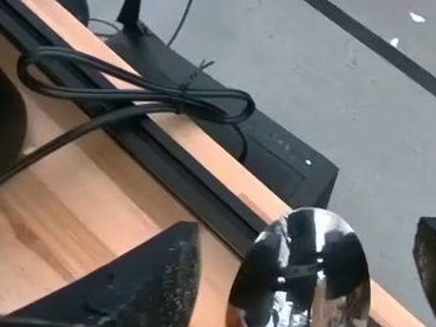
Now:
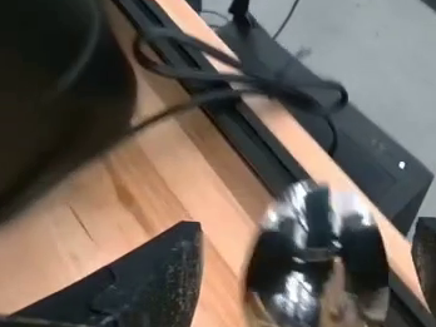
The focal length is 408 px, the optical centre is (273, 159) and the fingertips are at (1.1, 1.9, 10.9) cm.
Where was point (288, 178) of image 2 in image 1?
[205, 192]
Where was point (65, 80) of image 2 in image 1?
out of view
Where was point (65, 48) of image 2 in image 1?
out of view
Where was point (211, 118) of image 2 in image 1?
[115, 138]
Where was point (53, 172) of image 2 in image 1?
out of view
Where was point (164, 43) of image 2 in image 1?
[54, 62]
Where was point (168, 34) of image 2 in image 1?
[57, 52]
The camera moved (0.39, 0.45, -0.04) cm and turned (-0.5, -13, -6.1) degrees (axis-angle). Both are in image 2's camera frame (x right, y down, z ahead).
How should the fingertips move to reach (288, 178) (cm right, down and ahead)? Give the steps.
Same point in image 1: (205, 192)
Lens distortion: small
With the camera's turn undone = (205, 192) rotated by (0.5, 13, 6.1) degrees = (295, 186)
Parallax in y = 186 - 178 = 8 px, too small to triangulate
Depth ≈ 22.3 cm
Right of the camera = (x - centre x) * depth / focal length = (288 - 273) * 22.3 / 408 = 0.8 cm
Down from the camera = (y - centre y) * depth / focal length = (178 - 159) * 22.3 / 408 = 1.0 cm
Offset = (right, down, depth) - fingertips = (0.8, 1.0, 22.3) - (1.1, 1.9, 10.9) = (-0.3, -0.9, 11.4) cm
Would closing now pinch that exact spot? no
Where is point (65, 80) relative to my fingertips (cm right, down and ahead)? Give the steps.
Same point in image 1: out of view, so can't triangulate
Depth ≈ 18.4 cm
Right of the camera = (x - centre x) * depth / focal length = (65 - 273) * 18.4 / 408 = -9.4 cm
Down from the camera = (y - centre y) * depth / focal length = (80 - 159) * 18.4 / 408 = -3.6 cm
Offset = (right, down, depth) - fingertips = (-9.4, -3.6, 18.4) - (1.1, 1.9, 10.9) = (-10.5, -5.5, 7.5) cm
Would closing now pinch that exact spot? no
